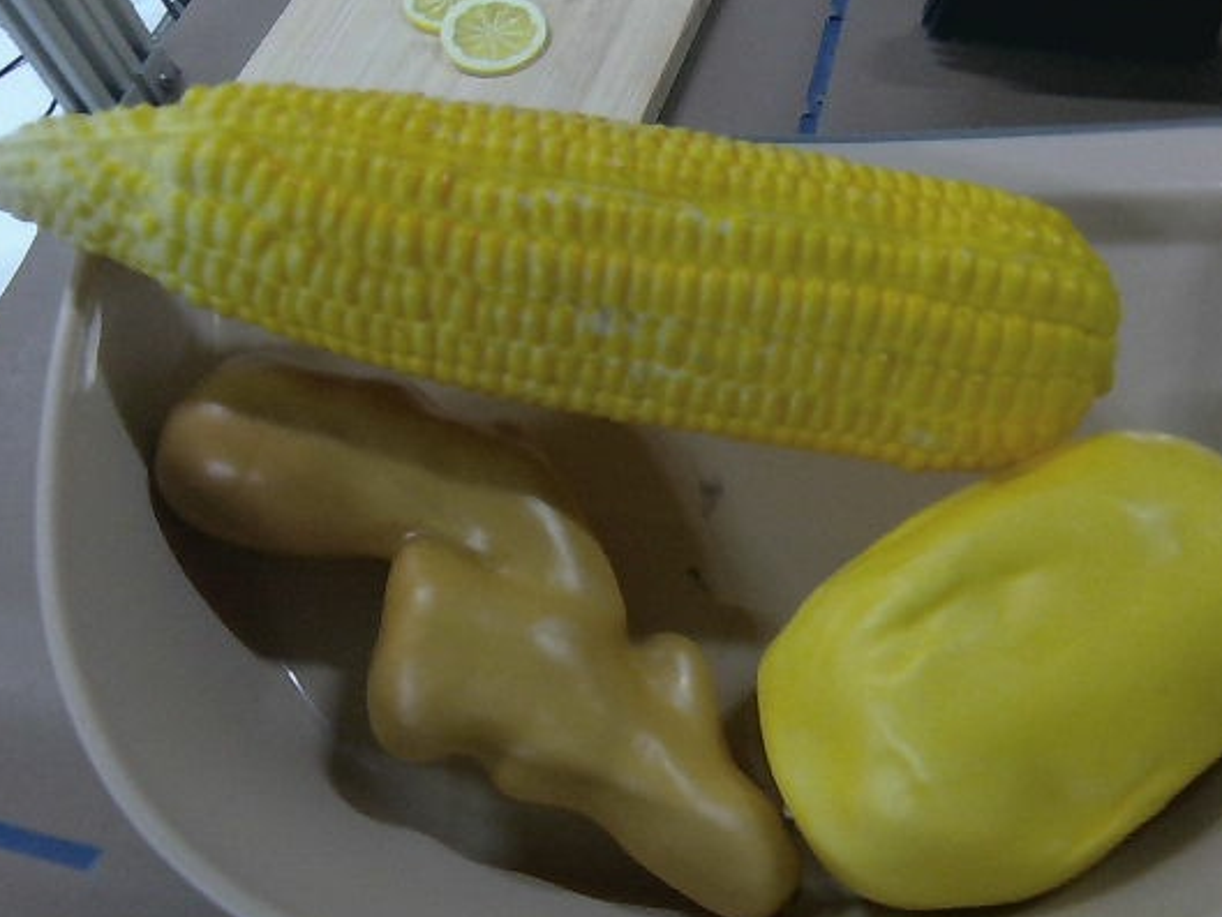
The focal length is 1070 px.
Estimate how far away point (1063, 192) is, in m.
0.22
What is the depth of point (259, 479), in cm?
18.9
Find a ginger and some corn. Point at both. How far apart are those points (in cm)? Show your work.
Ginger: pixel (509, 664), depth ≈ 17.9 cm
Corn: pixel (585, 264), depth ≈ 17.0 cm
Gap across the image ≈ 6.6 cm
Depth gap = 17.9 - 17.0 = 0.9 cm
Straight-line distance = sqrt(gap across the image^2 + depth gap^2) = sqrt(6.6^2 + 0.9^2) = 6.7 cm
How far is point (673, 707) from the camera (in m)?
0.18
